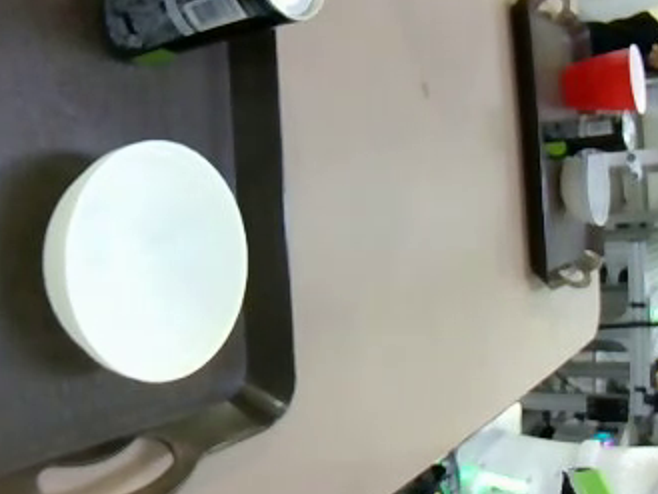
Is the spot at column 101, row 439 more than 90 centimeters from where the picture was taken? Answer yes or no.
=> no
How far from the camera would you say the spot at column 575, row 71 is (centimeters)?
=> About 99.2 centimeters.
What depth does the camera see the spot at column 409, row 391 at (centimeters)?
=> That's 67.6 centimeters.
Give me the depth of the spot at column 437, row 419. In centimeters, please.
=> Roughly 71.7 centimeters from the viewpoint.
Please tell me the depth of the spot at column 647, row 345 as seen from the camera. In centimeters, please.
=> It's about 276.0 centimeters away.
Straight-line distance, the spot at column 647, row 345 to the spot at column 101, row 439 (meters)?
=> It comes to 2.791 meters.
